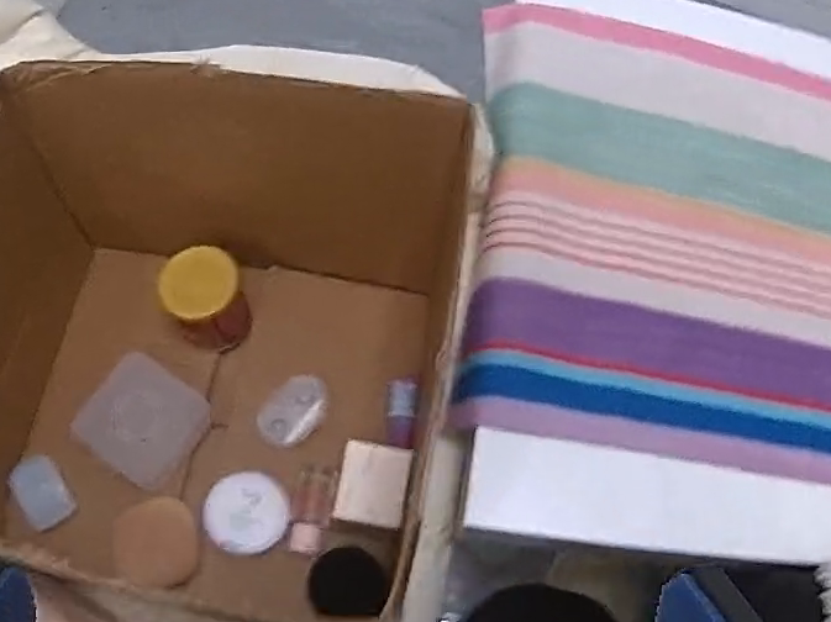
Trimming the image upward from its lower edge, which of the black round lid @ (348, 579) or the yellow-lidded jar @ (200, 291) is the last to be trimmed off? the yellow-lidded jar
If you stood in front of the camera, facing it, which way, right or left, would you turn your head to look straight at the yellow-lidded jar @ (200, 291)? right
